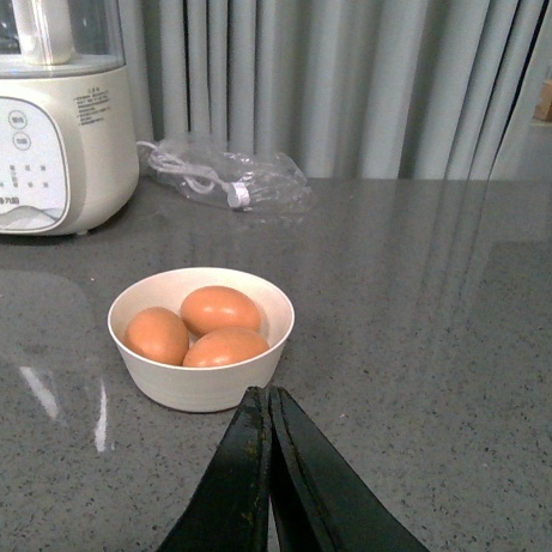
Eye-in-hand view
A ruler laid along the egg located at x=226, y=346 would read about 5 cm.
